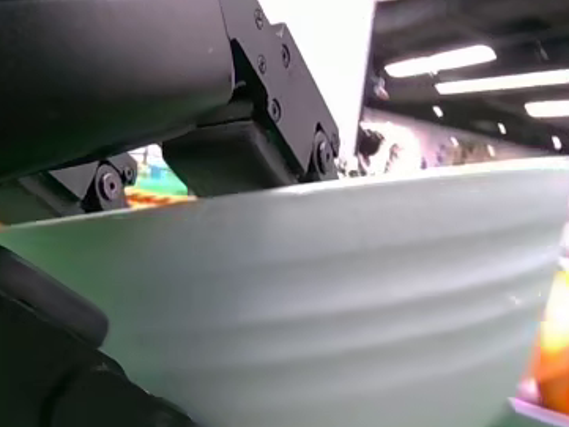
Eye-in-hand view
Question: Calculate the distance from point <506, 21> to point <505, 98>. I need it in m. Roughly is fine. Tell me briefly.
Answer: Straight-line distance, point <506, 21> to point <505, 98>: 0.63 metres.

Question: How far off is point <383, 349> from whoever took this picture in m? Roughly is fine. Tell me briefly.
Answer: The distance between the lens and point <383, 349> is 0.10 metres.

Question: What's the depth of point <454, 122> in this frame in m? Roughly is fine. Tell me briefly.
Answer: From the lens, point <454, 122> is about 5.30 metres away.

